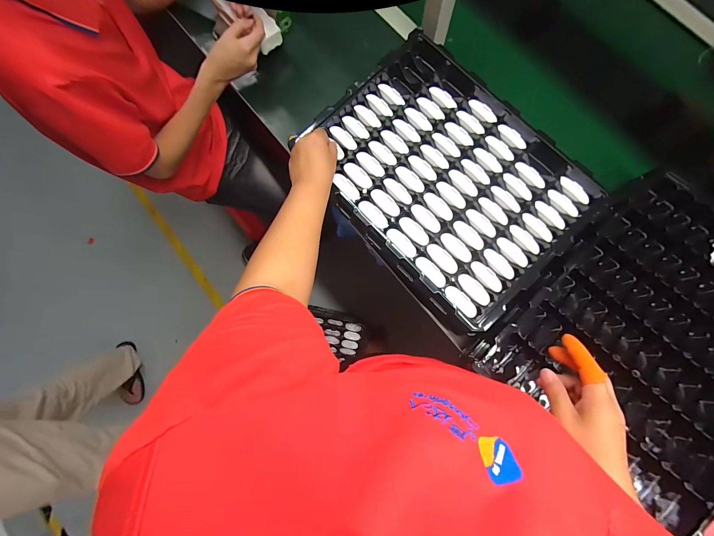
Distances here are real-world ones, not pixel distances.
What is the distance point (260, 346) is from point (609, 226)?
0.57 m

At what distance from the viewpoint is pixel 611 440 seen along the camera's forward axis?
30.5 centimetres

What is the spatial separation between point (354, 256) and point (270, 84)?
0.66 metres

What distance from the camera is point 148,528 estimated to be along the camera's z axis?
10.1cm

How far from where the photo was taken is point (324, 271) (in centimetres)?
122.6

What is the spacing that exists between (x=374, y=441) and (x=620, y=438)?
0.32 m

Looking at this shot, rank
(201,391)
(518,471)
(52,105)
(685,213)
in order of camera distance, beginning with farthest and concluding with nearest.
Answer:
1. (685,213)
2. (52,105)
3. (518,471)
4. (201,391)

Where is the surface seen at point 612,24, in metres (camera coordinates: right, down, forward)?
(0.569, -0.543, 0.674)

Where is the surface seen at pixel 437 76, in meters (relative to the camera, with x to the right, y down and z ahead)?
(0.148, -0.353, 0.557)

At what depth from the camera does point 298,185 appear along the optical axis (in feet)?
1.46

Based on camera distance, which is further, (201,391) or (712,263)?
(712,263)

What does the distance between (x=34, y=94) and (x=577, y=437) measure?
80.8 cm

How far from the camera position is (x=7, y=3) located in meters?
0.39

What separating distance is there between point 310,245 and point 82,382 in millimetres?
1166

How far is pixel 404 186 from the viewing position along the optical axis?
55.1cm

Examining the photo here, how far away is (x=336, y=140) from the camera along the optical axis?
555 millimetres

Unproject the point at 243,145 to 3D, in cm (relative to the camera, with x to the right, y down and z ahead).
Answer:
(-31.3, -33.7, 83.4)

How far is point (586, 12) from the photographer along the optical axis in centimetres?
69.0

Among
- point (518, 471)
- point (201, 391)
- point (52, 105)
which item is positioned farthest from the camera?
point (52, 105)

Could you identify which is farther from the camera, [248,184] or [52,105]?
[248,184]

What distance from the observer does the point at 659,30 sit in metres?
0.64

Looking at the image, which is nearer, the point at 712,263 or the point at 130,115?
the point at 712,263

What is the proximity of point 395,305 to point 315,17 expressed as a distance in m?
0.92
